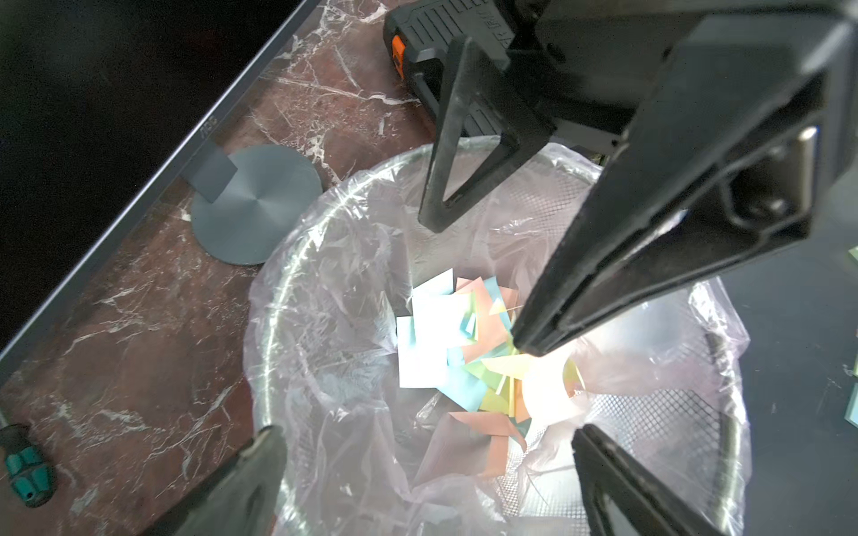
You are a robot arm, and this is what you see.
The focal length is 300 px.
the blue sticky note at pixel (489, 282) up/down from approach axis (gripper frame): down by 69 mm
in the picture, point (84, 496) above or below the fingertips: below
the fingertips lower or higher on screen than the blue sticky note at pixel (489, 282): lower
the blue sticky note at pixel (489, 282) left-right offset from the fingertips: right by 65 mm
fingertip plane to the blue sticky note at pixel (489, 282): 214 mm
